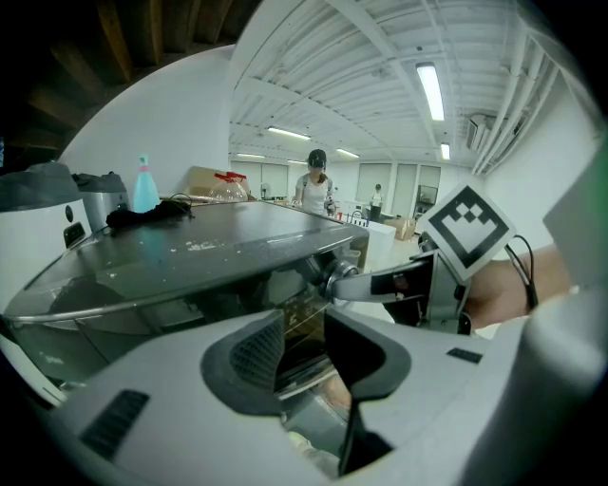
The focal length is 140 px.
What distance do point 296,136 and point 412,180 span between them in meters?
4.461

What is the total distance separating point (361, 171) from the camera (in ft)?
17.248

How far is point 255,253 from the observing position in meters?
0.139

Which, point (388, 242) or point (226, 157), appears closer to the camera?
point (226, 157)

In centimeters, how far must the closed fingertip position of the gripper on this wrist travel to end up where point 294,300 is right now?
4.6

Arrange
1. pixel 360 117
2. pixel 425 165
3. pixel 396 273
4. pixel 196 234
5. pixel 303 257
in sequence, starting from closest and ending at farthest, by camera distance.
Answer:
pixel 396 273, pixel 303 257, pixel 196 234, pixel 360 117, pixel 425 165

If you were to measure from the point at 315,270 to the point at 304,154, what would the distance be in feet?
20.225

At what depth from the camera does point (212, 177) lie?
1.122 meters

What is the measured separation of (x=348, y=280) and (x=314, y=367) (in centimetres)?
15.0

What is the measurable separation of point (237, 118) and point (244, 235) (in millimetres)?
4102

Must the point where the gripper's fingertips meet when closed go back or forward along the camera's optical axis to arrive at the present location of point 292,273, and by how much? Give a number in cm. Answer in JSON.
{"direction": "forward", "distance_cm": 2.8}

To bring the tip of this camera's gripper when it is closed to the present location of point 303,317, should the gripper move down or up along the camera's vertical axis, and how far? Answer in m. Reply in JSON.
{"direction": "down", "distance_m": 0.043}

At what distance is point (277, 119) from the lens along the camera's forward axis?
9.143ft

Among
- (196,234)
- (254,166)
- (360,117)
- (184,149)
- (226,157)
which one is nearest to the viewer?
(196,234)

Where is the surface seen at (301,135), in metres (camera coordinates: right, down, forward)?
(-0.114, -2.751, 3.222)

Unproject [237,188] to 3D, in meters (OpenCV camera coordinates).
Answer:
(-0.416, -0.324, 0.801)

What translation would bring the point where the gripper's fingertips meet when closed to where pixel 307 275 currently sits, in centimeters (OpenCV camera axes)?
(-0.7, -1.5, 4.4)

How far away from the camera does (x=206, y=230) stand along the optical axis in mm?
204

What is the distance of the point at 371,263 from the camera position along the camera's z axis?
2.560m

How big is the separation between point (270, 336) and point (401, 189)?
6.334m

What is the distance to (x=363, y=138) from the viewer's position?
3.454 meters

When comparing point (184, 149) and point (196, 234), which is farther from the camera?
point (184, 149)

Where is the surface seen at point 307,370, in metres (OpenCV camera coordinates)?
(0.002, 0.182, 0.161)

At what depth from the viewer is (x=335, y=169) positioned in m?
5.349

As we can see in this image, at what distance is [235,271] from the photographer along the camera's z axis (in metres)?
0.107

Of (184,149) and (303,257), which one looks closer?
(303,257)

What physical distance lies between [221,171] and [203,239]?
1.402m
